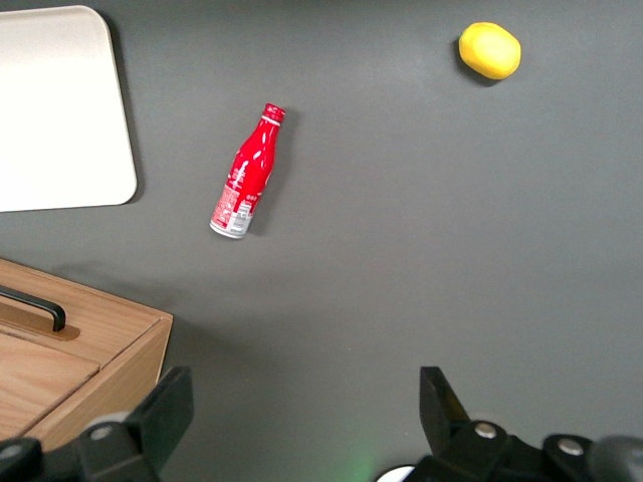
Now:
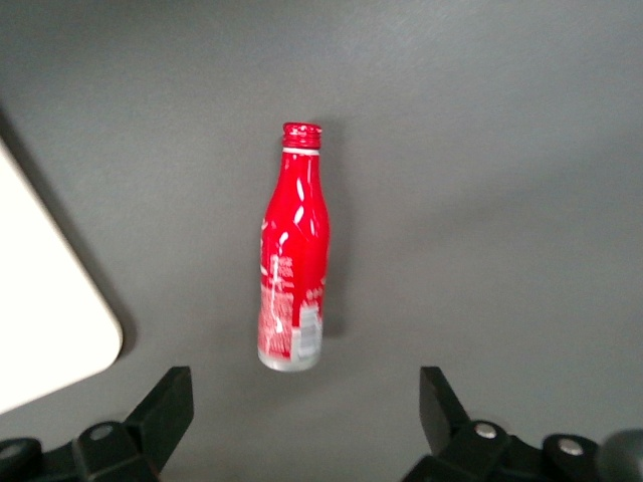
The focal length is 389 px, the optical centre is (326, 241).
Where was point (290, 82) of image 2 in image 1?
[280, 83]
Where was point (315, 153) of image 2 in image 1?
[278, 124]
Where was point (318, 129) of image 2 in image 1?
[283, 112]
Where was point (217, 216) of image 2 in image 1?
[215, 140]
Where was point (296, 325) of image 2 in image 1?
[235, 211]
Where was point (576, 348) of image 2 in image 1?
[390, 291]
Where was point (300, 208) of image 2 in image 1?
[260, 150]
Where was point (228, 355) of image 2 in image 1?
[192, 223]
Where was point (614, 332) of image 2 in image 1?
[413, 289]
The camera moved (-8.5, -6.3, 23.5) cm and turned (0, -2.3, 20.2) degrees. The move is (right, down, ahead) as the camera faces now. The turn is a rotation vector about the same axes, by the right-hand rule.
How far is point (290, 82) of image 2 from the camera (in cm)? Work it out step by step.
In image 1: (280, 83)
Lens distortion: small
Corrected for the turn = (280, 83) rotated by (0, 2.3, -20.2) degrees = (244, 107)
Shift in x = 244 - 290 = -46 px
Pixels from centre = 244 - 326 = -82 px
Depth = (focal length * move right - pixels from centre * move ahead) / shift = (389 * (-8.5) - (-82) * 23.5) / (-46) = (-3306.5 - (-1927)) / (-46) = -1379.5 / (-46) = 30.0 cm
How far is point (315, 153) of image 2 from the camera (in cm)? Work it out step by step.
In image 1: (278, 124)
Lens distortion: small
Corrected for the turn = (278, 124) rotated by (0, 2.3, -20.2) degrees = (256, 146)
Shift in x = 256 - 315 = -59 px
Pixels from centre = 256 - 326 = -70 px
Depth = (focal length * move right - pixels from centre * move ahead) / shift = (389 * (-8.5) - (-70) * 23.5) / (-59) = (-3306.5 - (-1645)) / (-59) = -1661.5 / (-59) = 28.2 cm
